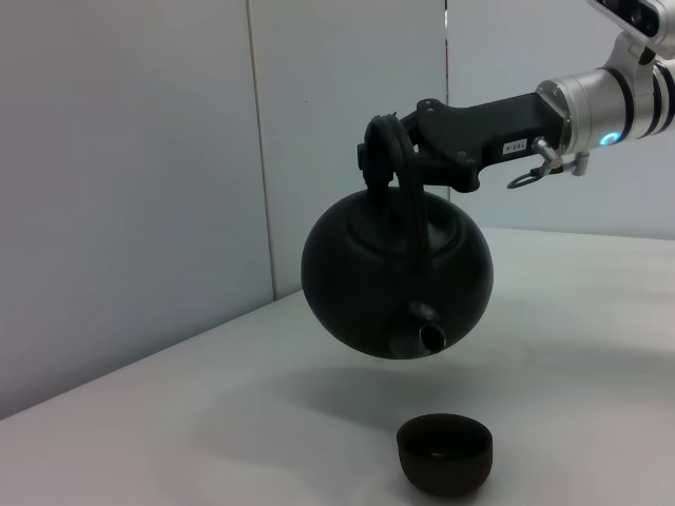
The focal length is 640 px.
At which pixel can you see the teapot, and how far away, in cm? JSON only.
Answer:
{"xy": [396, 280], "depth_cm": 36.3}

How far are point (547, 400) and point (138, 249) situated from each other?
13.77 inches

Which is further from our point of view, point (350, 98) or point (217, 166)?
point (350, 98)

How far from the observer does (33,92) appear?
47.2 centimetres

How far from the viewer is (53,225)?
49.5cm

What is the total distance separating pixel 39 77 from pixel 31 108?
2.4cm

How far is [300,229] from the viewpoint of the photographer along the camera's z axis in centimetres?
71.8

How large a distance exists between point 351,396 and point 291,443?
0.070 m

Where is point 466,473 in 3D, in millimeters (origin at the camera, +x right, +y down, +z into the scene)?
(68, 109, 323)

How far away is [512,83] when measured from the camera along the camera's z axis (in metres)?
0.893

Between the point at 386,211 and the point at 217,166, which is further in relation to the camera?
the point at 217,166

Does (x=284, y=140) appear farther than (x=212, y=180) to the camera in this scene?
Yes

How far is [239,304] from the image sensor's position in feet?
2.158

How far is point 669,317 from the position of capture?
0.564 meters

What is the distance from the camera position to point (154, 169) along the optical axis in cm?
55.9

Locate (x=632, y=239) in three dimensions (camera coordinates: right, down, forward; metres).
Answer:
(0.386, -0.020, 0.828)

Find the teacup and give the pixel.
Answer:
(445, 453)

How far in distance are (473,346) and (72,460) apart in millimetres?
313

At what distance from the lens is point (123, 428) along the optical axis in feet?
1.459
